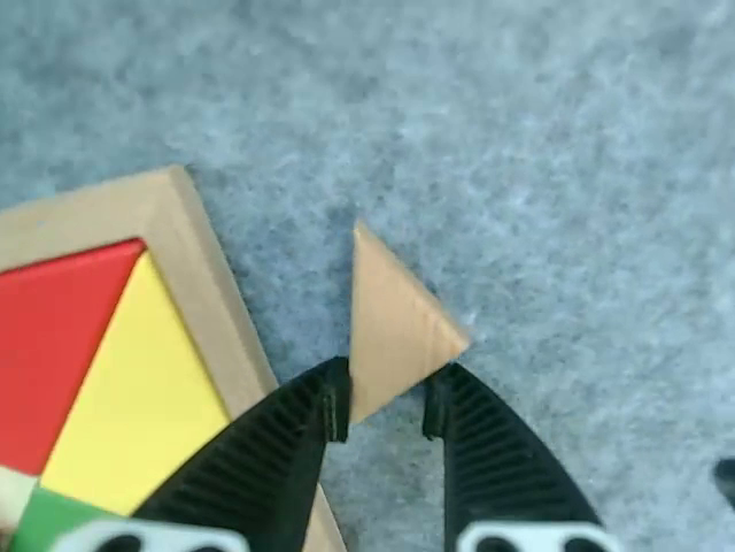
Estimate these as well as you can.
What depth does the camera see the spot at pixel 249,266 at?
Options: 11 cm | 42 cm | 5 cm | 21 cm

11 cm

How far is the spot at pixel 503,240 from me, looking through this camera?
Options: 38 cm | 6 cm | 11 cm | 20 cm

11 cm

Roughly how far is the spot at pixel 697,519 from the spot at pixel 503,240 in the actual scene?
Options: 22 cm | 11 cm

11 cm

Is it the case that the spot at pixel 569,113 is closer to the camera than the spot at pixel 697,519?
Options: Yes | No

Yes

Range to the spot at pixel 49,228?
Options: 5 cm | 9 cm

9 cm

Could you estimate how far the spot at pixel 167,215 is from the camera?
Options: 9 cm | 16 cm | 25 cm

9 cm

